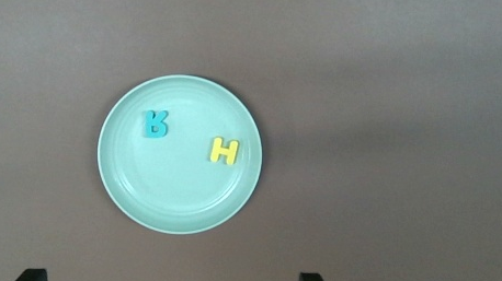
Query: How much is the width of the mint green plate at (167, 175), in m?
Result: 0.20 meters
